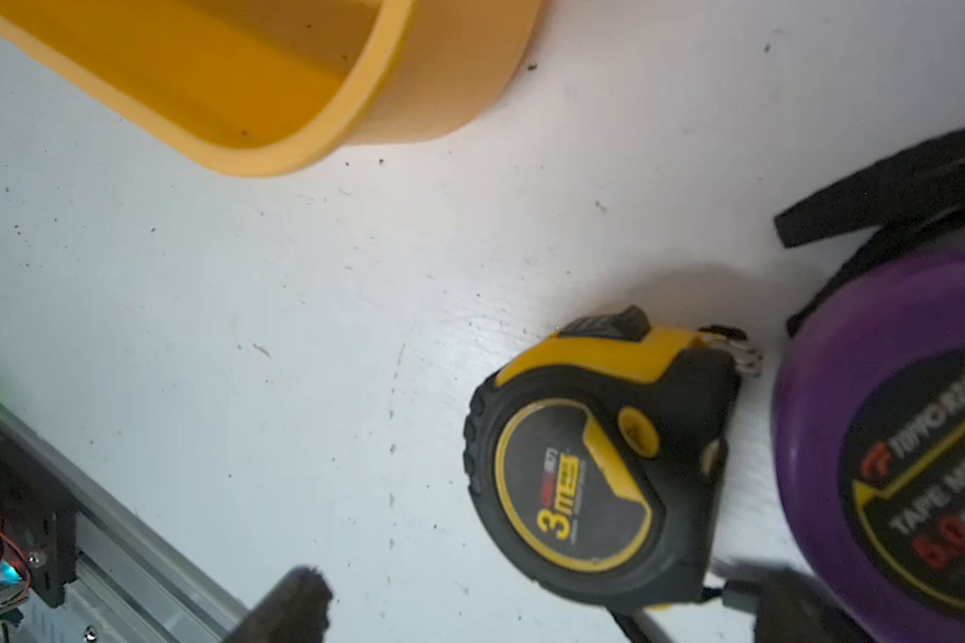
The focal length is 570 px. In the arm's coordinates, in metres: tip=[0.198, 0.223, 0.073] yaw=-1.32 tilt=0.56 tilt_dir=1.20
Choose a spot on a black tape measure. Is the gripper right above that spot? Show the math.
Black tape measure: pixel (595, 425)
Going straight down, the gripper lands at: (596, 514)
Offset right in the picture ≈ 0.000 m
Offset up in the picture ≈ 0.019 m
Picture right, in the arm's axes = (cos(yaw), sin(yaw)) = (cos(-1.32), sin(-1.32)) = (0.248, -0.969)
Picture up, in the arm's axes = (-sin(yaw), cos(yaw)) = (0.969, 0.248)
Move = offset right × picture right + offset up × picture up = 0.000 × (0.248, -0.969) + 0.019 × (0.969, 0.248) = (0.018, 0.005) m
Target = tip + move = (0.198, 0.223) + (0.018, 0.005) = (0.216, 0.228) m
Distance to move = √(0.018² + 0.005²) = 0.019 m
Lined up (within 0.02 m)? 0.019 < 0.02, so yes
